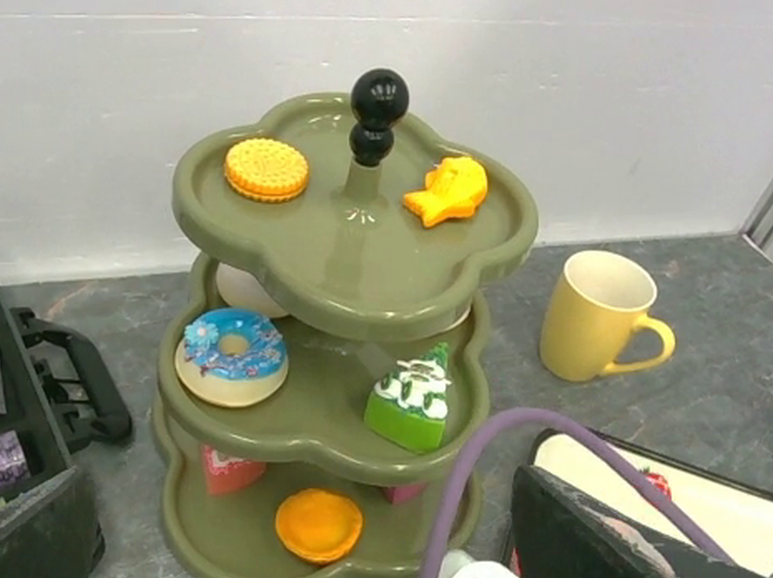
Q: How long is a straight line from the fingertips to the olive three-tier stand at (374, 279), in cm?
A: The fingertips are 23 centimetres from the olive three-tier stand.
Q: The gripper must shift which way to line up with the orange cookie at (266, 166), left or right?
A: Left, as far as I can tell.
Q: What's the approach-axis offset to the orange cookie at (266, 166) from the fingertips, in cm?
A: Estimated 28 centimetres.
